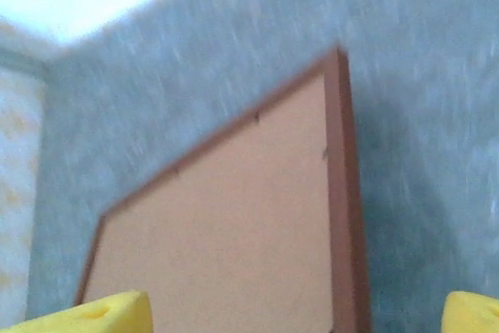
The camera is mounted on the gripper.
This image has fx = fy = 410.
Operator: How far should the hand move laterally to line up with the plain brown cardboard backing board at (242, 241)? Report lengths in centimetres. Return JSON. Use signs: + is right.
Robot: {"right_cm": -4.3}
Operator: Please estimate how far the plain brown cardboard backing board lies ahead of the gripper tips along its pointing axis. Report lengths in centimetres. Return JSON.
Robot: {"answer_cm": 19.1}
